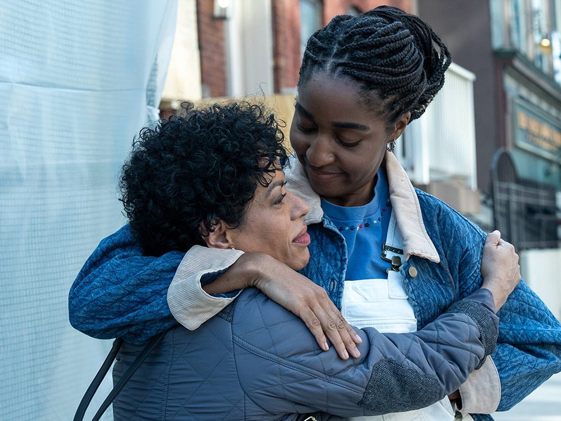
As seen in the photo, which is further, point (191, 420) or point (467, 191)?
point (467, 191)

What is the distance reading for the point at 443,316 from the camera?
1.74 m

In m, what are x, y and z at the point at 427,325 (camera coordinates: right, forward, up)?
(0.33, 1.70, -0.26)

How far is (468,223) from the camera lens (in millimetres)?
2062

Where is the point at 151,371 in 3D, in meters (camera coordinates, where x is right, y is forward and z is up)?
(-0.28, 1.64, -0.34)

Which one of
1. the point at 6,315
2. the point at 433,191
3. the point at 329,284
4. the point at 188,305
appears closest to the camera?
the point at 188,305

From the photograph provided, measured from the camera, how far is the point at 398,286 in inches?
72.8

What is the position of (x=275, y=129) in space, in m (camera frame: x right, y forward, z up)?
(-0.01, 1.80, 0.19)

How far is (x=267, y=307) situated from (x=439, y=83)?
848 mm

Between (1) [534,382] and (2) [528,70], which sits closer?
(1) [534,382]

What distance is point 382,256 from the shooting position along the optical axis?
1.90m

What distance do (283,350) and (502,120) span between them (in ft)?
44.4

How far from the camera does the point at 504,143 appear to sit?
1421 cm

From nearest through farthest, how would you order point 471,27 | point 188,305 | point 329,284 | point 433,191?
point 188,305 → point 329,284 → point 433,191 → point 471,27

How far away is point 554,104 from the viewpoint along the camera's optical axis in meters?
18.7

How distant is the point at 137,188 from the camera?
171cm

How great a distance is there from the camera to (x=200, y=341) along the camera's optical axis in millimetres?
1556

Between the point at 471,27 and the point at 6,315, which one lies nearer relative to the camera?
the point at 6,315

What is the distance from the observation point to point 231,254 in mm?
1614

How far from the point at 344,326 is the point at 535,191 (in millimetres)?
9474

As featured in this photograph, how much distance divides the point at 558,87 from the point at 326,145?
1814 centimetres

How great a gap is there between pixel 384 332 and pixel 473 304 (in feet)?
0.72

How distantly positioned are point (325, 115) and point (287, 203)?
23 cm
